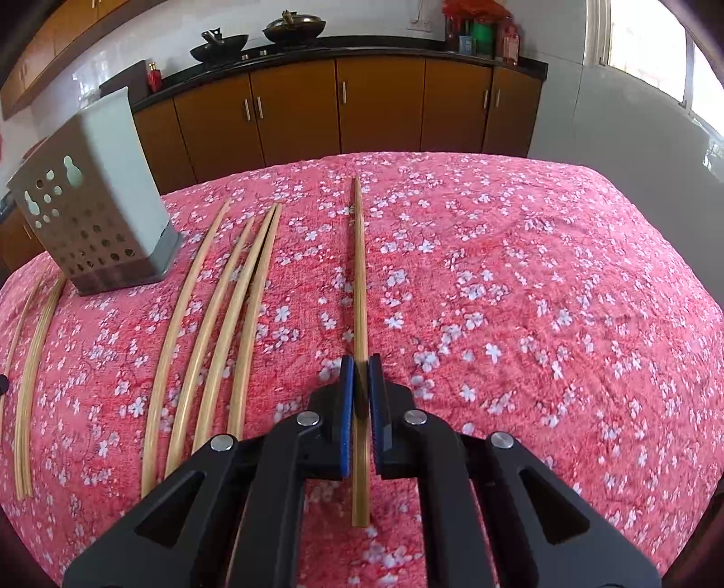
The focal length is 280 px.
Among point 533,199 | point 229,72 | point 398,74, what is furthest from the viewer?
point 398,74

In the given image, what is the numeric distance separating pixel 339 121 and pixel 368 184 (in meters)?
1.107

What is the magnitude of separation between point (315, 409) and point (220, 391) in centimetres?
6.8

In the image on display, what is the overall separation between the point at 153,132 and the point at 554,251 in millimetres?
1508

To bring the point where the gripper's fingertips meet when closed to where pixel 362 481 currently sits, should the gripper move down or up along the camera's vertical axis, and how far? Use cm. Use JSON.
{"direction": "down", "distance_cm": 3.6}

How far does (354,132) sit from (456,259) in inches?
48.52

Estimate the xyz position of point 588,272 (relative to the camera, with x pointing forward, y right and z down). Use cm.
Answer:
(16.9, 18.2, -1.8)

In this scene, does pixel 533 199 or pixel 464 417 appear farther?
pixel 533 199

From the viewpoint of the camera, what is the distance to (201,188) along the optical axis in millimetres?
256

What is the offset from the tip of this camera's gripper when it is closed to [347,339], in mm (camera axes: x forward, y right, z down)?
(9, -8, -14)

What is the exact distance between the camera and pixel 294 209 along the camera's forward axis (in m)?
0.217

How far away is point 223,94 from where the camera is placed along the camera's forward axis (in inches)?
34.08

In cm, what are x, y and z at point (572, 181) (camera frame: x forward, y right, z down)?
(28.9, 29.9, -16.0)

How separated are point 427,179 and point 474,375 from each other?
199mm

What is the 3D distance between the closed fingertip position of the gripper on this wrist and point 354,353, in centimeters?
1.0

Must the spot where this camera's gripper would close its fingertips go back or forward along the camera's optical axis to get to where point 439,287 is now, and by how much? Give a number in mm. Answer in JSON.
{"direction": "forward", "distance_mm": 31}

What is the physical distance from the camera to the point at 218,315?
149 millimetres

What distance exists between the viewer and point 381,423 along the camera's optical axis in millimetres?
69

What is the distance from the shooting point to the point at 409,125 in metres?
1.169

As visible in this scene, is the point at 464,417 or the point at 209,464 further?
the point at 464,417

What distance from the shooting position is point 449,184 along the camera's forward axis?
0.247 meters

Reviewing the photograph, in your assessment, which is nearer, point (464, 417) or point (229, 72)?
point (464, 417)

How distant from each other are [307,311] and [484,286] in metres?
0.106

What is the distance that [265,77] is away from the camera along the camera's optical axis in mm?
863

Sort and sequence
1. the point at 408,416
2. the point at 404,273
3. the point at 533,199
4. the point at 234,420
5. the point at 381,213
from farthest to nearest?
the point at 533,199, the point at 381,213, the point at 404,273, the point at 234,420, the point at 408,416

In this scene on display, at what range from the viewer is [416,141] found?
124.3cm

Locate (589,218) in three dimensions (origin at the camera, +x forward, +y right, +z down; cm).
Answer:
(22.5, 25.4, -8.4)
